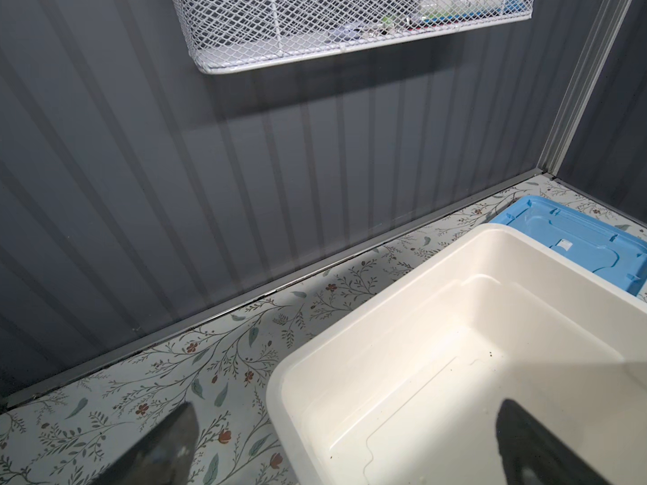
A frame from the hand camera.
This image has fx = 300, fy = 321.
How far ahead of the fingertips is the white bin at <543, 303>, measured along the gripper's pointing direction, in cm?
About 22.2 centimetres, forward only.
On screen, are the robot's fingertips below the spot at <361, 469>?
No.
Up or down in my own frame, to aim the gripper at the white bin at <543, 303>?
In the end effector's frame, the vertical direction toward the white bin at <543, 303> is down.
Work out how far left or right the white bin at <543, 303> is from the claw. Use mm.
Roughly 235 millimetres right for the white bin at <543, 303>.
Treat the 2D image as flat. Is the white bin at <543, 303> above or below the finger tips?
In the 2D image, the white bin at <543, 303> is above the finger tips.
